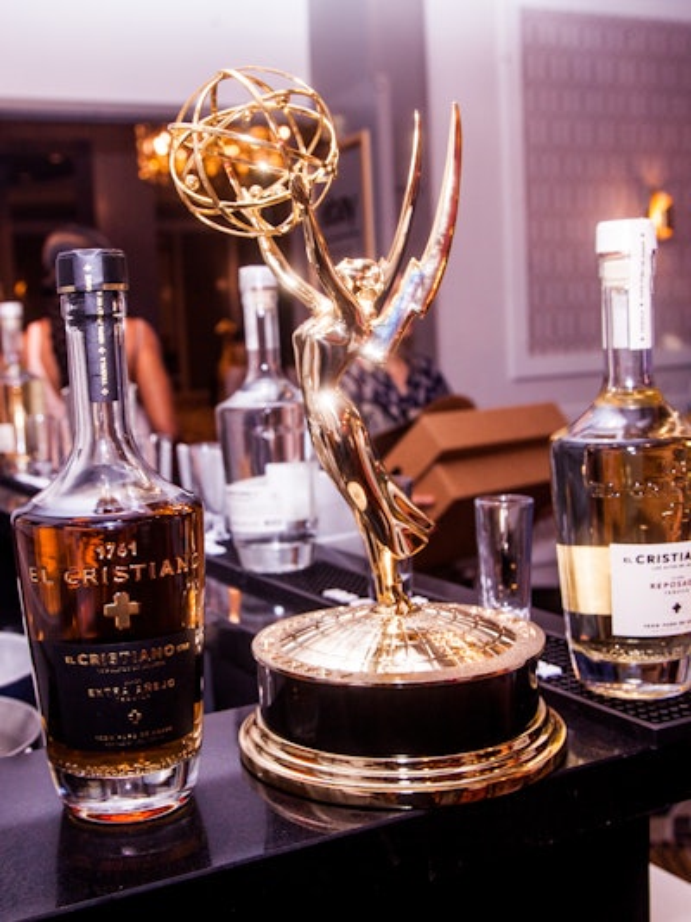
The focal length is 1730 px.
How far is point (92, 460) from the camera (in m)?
0.930
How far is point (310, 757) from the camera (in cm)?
93.1
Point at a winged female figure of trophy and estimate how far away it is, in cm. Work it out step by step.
Pixel: (342, 292)
Opposite edges: (254, 69), (410, 608)
Apparent span = √((410 - 254)² + (608 - 69)²) = 561 px
True span ≈ 30.9 cm
Depth = focal length × true span / apparent span = 1730 × 30.9 / 561 = 95.3 cm
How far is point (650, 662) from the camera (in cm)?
101.8
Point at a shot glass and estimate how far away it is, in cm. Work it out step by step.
Pixel: (505, 553)
Opposite edges: (503, 494), (507, 613)
Apparent span = √((507 - 503)² + (613 - 494)²) = 119 px
True span ≈ 8.1 cm
Depth = focal length × true span / apparent span = 1730 × 8.1 / 119 = 117.8 cm
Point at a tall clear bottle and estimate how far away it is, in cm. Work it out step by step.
Pixel: (111, 582)
Opposite edges: (90, 251), (126, 820)
Apparent span = √((126 - 90)² + (820 - 251)²) = 570 px
True span ≈ 29.4 cm
Depth = focal length × true span / apparent span = 1730 × 29.4 / 570 = 89.2 cm
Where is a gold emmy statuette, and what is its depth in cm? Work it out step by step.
Pixel: (393, 648)
Opposite edges: (263, 68), (429, 803)
Apparent span = √((429 - 263)² + (803 - 68)²) = 754 px
True span ≈ 41.2 cm
Depth = focal length × true span / apparent span = 1730 × 41.2 / 754 = 94.5 cm
